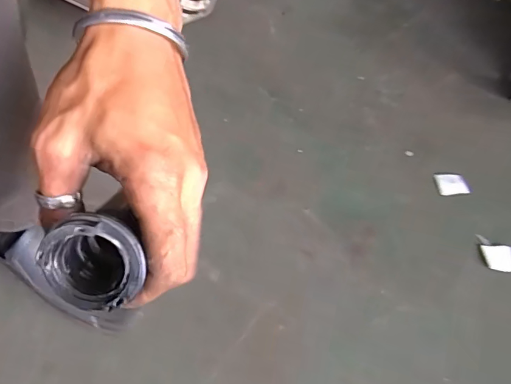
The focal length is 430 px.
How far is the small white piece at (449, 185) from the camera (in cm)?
55.2
